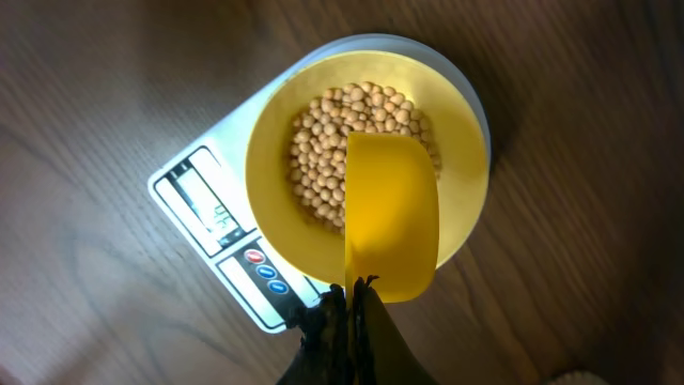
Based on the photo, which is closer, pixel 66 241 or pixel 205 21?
pixel 205 21

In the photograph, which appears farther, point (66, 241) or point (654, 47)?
point (66, 241)

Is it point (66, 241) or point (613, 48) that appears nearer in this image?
point (613, 48)

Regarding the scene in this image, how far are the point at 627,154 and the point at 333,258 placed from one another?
0.221 metres

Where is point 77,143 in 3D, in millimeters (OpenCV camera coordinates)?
(-194, -35, 255)

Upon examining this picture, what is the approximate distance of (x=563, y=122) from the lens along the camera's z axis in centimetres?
23.8

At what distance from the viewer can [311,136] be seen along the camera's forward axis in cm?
20.0

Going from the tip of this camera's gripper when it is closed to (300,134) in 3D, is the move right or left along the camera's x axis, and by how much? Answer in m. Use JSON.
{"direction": "left", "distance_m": 0.021}

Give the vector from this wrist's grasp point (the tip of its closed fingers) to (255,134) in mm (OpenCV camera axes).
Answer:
(-40, -62, 73)

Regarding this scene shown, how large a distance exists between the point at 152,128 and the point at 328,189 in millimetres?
144

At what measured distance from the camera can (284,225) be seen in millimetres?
193

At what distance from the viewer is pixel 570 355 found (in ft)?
0.932

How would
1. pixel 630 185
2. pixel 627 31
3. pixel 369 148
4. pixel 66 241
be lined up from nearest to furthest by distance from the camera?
pixel 369 148, pixel 627 31, pixel 630 185, pixel 66 241

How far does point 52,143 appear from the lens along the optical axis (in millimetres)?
255

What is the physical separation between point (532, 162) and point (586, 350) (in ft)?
0.554

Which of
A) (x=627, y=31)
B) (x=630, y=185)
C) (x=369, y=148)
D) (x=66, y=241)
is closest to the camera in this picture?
(x=369, y=148)

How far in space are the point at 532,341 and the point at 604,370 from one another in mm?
68

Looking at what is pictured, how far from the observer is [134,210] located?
0.266 metres

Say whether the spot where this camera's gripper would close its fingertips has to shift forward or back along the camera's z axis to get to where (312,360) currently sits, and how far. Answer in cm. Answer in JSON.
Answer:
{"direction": "back", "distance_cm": 3.1}

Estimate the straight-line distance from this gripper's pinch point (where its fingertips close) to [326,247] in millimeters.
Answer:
111

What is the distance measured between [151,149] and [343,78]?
0.161 metres

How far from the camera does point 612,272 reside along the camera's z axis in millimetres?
265

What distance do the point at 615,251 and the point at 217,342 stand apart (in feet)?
1.066

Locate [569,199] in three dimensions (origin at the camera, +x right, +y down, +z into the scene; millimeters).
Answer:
(168, 6, 252)

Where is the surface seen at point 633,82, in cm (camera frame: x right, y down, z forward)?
(19.8, -7.2, 23.1)

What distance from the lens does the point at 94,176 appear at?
26.1cm

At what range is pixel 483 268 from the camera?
10.53 inches
